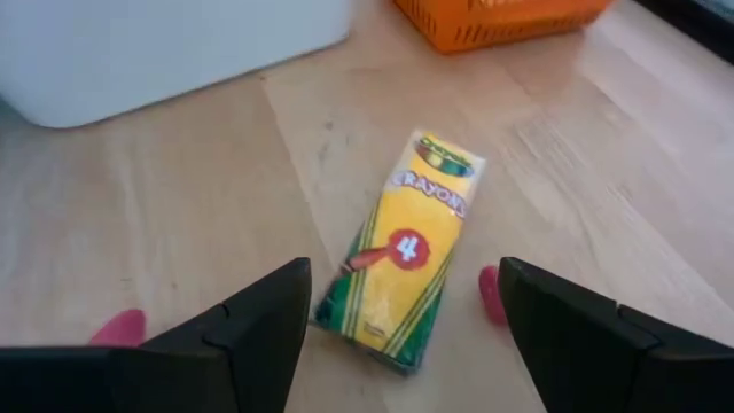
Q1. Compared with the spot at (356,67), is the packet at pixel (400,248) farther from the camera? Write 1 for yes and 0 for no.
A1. 0

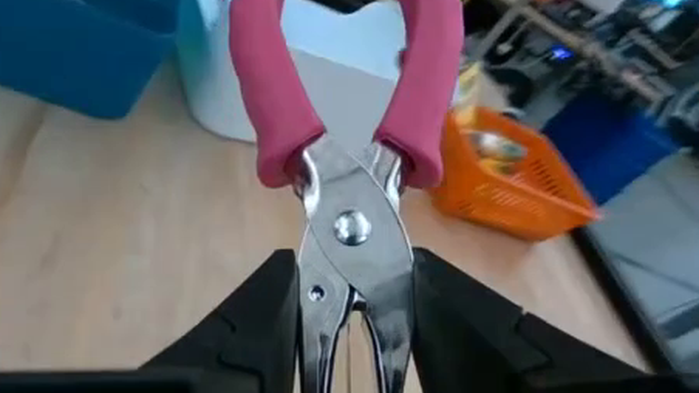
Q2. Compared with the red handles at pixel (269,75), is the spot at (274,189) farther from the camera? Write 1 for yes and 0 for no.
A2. 1

